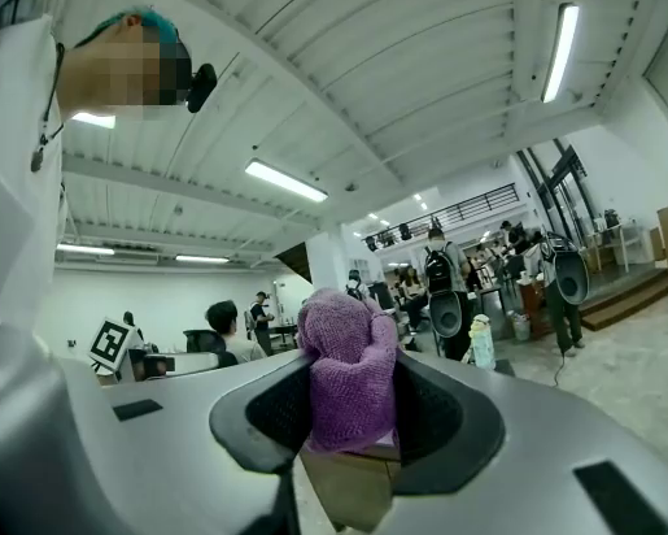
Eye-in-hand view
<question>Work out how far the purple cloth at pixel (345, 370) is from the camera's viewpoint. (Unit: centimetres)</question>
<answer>roughly 8.1 centimetres</answer>
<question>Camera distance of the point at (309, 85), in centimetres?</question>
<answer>roughly 117.6 centimetres</answer>
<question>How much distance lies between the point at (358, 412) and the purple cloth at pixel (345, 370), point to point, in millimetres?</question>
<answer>roughly 20 millimetres</answer>
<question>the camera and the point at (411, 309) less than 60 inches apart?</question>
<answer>no</answer>
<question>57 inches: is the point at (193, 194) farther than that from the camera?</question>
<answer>yes</answer>
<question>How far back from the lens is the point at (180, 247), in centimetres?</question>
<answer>roughly 341.0 centimetres</answer>
